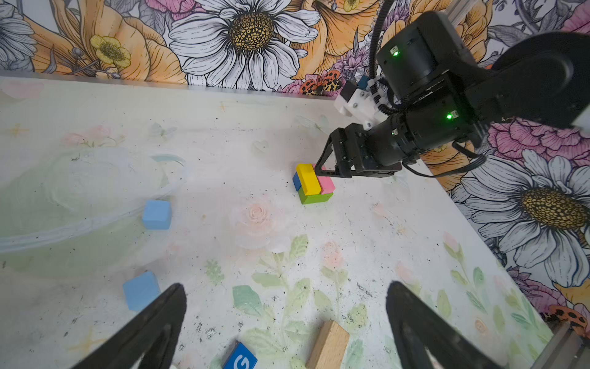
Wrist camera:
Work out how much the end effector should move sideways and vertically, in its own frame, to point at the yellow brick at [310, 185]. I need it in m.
Right: 0.05 meters, down: 0.10 meters.

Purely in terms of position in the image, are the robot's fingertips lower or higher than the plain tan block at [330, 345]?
Higher.

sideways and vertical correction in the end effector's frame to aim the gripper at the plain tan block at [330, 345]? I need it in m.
Right: 0.06 meters, down: 0.22 meters.

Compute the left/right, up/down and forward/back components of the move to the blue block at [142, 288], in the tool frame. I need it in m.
Left: 0.17 meters, down: 0.13 meters, forward: 0.10 meters.

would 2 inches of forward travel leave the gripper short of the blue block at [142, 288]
Yes.

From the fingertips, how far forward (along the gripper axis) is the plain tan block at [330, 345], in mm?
89 millimeters.

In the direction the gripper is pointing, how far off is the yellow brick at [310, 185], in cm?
28 centimeters.

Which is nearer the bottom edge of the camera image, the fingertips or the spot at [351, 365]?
The spot at [351, 365].

